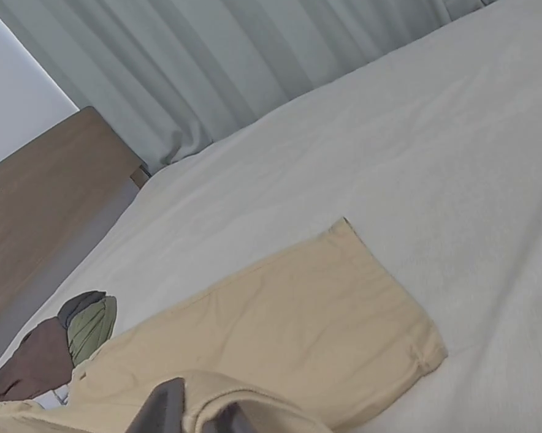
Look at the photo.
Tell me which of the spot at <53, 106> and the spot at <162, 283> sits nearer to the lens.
the spot at <162, 283>
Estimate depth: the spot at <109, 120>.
126.8 centimeters
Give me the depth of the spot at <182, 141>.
134.2 centimeters
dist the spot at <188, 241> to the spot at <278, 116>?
59.4 centimeters
